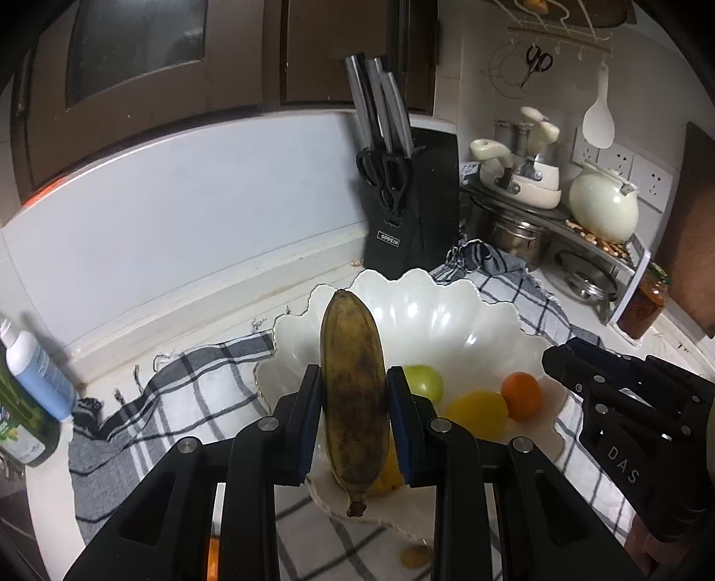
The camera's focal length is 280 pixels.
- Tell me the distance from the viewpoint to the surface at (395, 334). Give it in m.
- 0.321 m
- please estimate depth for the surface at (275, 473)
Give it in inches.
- 2.5 in
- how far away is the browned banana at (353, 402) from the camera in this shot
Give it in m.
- 0.102 m
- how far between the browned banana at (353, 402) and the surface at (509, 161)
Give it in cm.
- 44.2 cm
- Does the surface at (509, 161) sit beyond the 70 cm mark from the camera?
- No
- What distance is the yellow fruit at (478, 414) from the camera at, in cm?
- 19.7 cm
